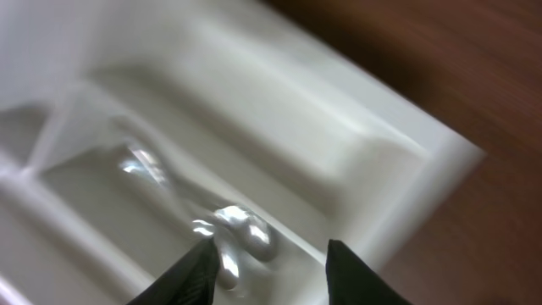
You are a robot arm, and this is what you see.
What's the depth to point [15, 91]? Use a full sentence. Point [15, 91] sits 26.5cm from the camera.
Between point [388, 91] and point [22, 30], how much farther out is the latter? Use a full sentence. Depth-wise, point [22, 30] exceeds point [388, 91] by 6.9cm.
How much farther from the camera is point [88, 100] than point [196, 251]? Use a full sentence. The depth gap between point [196, 251] and the farther point [88, 100] is 16.3cm.
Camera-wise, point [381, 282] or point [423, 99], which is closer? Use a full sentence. Measured from the camera, the closer of point [381, 282] and point [423, 99] is point [381, 282].
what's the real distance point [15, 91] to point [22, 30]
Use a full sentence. A string stretched from point [15, 91] to point [22, 30] would measure 5.9cm.
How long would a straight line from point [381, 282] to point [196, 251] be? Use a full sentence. The estimated distance from point [196, 251] to point [381, 282] is 5.1cm.
